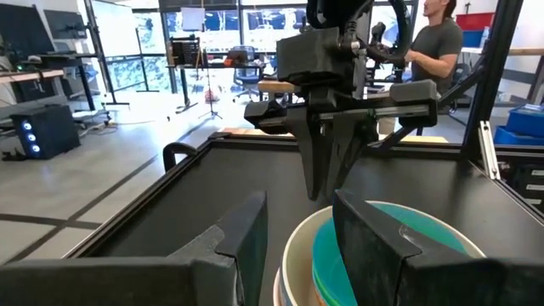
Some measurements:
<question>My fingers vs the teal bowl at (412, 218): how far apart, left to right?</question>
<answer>Approximately 4.9 in right.</answer>
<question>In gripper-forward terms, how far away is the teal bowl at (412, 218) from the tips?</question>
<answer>About 5.3 in, forward only.</answer>
